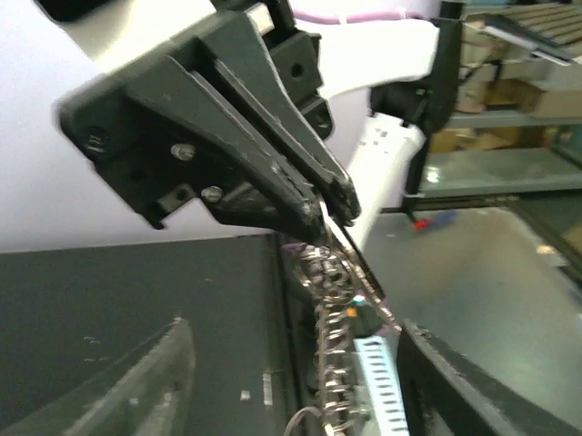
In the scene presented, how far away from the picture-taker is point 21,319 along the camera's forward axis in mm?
557

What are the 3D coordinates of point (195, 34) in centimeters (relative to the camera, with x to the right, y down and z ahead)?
(-3.3, -6.3, 12.0)

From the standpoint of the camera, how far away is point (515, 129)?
2.709 metres

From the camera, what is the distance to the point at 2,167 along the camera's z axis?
2.141ft

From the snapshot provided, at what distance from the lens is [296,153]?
9.3 centimetres

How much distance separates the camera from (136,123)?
12.7 cm

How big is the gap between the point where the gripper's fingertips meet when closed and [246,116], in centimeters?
6.7

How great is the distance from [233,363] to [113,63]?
448mm

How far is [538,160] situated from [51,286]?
9.882 feet

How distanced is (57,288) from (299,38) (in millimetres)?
647

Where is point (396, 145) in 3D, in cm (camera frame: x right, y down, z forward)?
(12.4, -8.8, 42.4)

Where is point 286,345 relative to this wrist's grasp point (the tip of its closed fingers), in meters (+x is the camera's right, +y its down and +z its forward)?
(-0.009, 0.151, 0.429)

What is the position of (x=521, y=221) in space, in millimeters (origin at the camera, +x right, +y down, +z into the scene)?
(504, 2, 779)

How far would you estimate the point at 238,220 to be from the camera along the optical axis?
0.431 ft

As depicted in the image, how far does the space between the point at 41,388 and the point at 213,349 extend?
0.225m

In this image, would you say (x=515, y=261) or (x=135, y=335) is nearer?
(x=135, y=335)

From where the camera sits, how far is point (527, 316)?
22.22 inches

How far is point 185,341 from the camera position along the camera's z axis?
87mm

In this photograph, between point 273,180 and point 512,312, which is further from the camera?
point 512,312

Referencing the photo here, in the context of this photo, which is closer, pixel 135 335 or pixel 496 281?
pixel 135 335

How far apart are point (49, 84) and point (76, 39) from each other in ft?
1.930

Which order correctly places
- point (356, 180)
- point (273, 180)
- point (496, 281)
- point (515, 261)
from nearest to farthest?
point (273, 180) < point (356, 180) < point (496, 281) < point (515, 261)

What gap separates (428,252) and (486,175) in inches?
79.81

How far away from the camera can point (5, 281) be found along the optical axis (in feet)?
2.052

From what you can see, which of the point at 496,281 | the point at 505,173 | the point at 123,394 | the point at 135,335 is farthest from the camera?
the point at 505,173

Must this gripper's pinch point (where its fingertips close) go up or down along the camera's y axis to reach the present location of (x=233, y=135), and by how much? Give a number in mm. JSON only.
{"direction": "up", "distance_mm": 56}

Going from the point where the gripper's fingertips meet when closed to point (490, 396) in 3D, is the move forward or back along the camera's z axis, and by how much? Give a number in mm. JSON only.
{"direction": "back", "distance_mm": 38}
